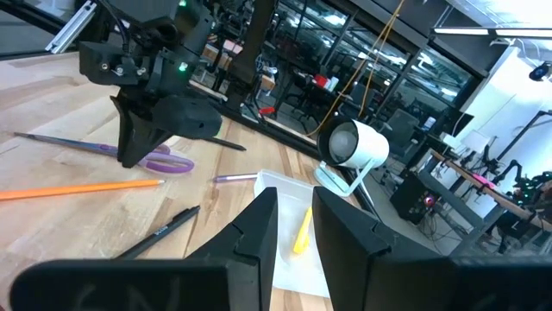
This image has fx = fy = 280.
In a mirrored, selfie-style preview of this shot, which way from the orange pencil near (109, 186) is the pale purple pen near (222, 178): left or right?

left

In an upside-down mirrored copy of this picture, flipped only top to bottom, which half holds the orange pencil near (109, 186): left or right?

left

